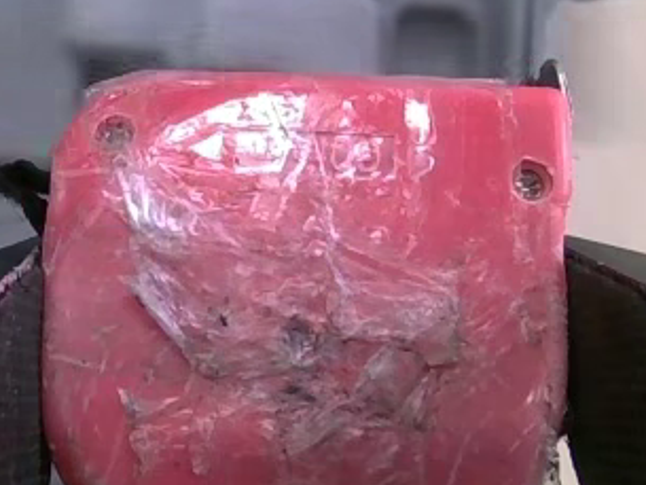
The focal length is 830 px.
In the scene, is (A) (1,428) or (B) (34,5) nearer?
(A) (1,428)

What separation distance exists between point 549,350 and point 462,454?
0.014 m

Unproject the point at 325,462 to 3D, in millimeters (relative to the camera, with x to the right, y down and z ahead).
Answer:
(0, 22, 83)

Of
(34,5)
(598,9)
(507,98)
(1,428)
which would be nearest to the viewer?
(1,428)

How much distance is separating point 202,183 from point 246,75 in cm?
1.4

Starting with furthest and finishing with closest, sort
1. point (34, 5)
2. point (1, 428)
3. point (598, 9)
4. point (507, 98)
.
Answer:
point (598, 9) > point (34, 5) > point (507, 98) > point (1, 428)

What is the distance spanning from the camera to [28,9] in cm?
11.8

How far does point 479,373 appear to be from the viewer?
0.086 metres

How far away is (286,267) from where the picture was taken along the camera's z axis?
0.085 m

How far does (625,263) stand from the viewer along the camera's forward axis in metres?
0.089

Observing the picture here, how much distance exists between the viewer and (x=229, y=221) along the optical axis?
0.085 metres

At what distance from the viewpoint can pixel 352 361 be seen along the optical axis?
8.4 centimetres

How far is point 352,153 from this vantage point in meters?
0.088

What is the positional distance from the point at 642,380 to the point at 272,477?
36mm

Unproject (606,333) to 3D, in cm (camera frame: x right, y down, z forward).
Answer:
(2.8, 0.9, 8.7)

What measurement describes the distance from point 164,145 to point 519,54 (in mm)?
67

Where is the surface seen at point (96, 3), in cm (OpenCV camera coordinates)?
(-3.4, -3.6, 11.8)

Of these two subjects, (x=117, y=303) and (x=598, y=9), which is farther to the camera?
(x=598, y=9)

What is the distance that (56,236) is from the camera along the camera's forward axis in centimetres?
8.5

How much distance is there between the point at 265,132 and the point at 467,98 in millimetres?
22

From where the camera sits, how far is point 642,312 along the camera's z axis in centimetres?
8.0

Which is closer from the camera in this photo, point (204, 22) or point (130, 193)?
point (130, 193)
